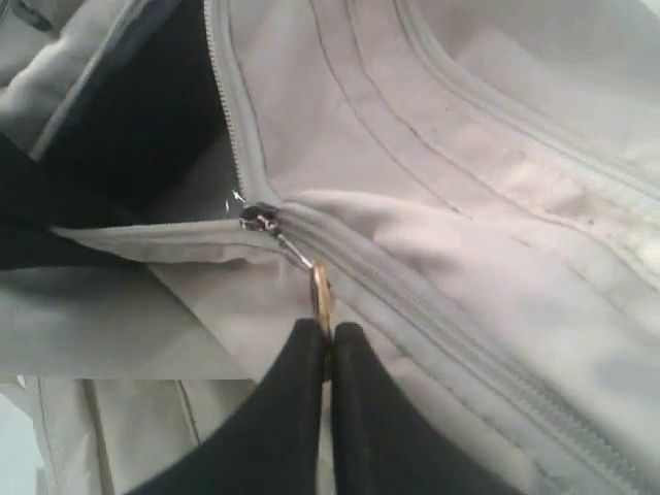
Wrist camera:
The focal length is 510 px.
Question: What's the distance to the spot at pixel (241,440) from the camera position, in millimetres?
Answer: 70 millimetres

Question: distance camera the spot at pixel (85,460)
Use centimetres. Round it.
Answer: 27 centimetres

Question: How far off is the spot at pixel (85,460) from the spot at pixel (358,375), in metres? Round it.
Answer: 0.24 metres

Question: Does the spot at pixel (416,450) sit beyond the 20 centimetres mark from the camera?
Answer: no

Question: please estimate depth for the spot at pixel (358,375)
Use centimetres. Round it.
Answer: 9 centimetres

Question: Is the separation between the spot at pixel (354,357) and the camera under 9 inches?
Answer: yes

